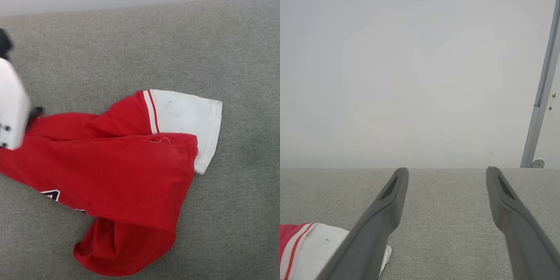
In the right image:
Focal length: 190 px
Q: So how far is the pale wall at column 349, row 77 from the thin grey strip at column 546, row 77? (Unit: cm) Round it.
A: about 52 cm
Q: How far does the pale wall at column 349, row 77 lie from the point of view of this shot? (Unit: cm) Round it.
A: about 49 cm
Q: How much deeper does the thin grey strip at column 546, row 77 sit in the image than pixel column 281, row 220? (Unit: cm) Round it.
A: about 18 cm
Q: Pixel column 348, row 49 or pixel column 516, row 159, which one's closer?
A: pixel column 348, row 49
Q: which is deeper pixel column 392, row 124 or pixel column 524, row 50
A: pixel column 392, row 124
Q: Is distance camera to pixel column 532, row 57 smaller than 70 cm? Answer yes or no.
A: yes
